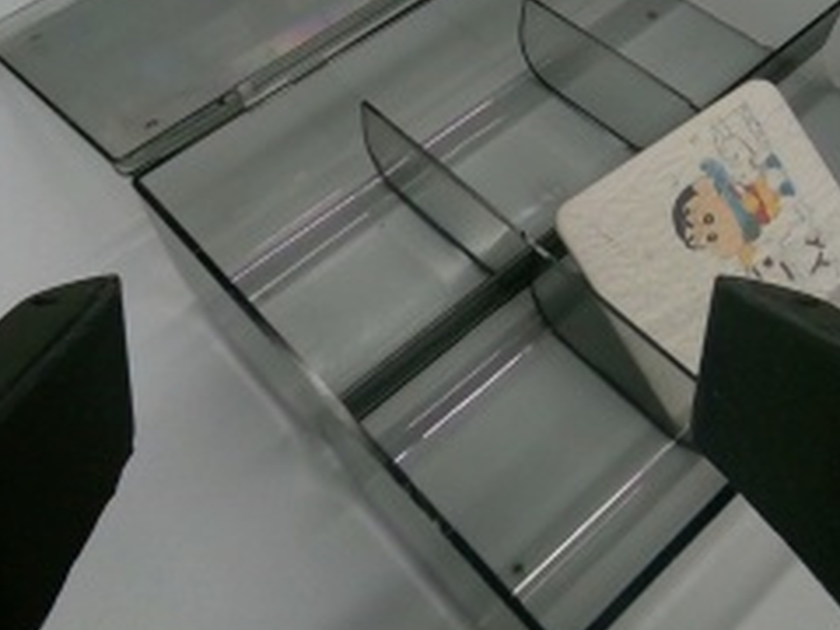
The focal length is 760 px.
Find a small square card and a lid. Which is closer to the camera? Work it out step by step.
Small square card: pixel (722, 204), depth ~ 16.3 cm
Lid: pixel (201, 22), depth ~ 24.6 cm
Depths: 16.3 < 24.6
Closer: small square card
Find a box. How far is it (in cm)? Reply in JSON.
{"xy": [365, 243], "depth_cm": 20.1}
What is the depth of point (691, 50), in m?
0.229
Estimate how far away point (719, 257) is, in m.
0.163
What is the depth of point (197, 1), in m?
0.251
